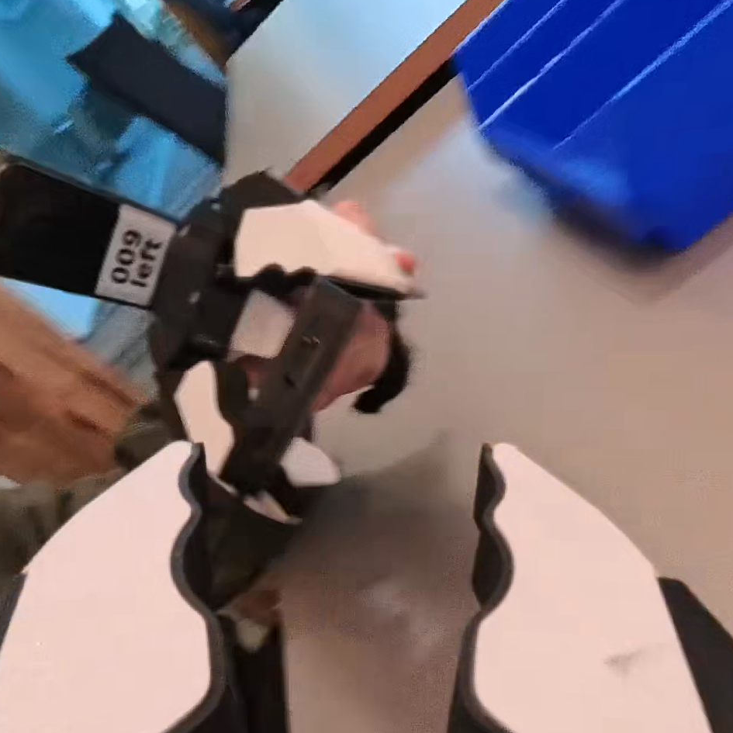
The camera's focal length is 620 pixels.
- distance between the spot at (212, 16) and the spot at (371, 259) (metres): 3.142
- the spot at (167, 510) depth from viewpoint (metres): 0.100
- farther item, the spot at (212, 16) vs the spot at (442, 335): spot at (212, 16)
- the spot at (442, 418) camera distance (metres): 0.401
